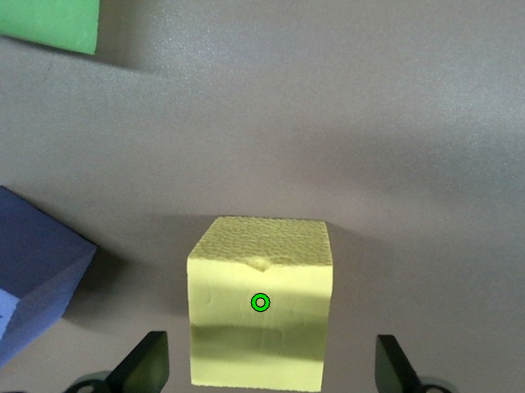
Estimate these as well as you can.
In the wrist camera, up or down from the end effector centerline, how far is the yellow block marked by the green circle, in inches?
Up 1.2 in.
